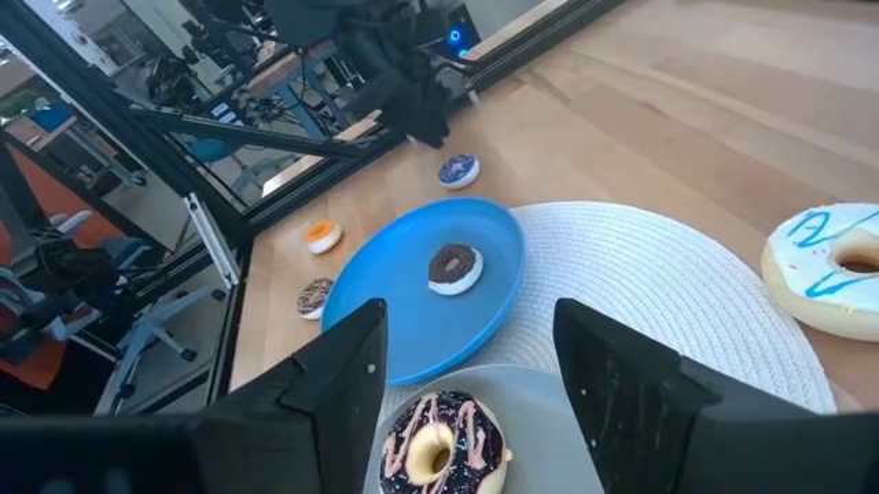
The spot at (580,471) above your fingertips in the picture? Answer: No
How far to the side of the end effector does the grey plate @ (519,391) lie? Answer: Right: 4.1 cm
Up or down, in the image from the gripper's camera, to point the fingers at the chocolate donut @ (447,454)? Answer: Down
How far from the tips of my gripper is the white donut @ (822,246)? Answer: 24.1 cm
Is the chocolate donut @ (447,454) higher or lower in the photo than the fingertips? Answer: Lower
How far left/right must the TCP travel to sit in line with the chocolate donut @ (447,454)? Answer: Left: 0.7 cm
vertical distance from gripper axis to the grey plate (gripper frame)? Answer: Down: 13.5 cm
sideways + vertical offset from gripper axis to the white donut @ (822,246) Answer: Right: 19.9 cm, down: 2.8 cm
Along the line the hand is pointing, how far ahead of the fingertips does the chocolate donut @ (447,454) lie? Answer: 11.5 cm
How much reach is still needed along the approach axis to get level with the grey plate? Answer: 14.4 cm
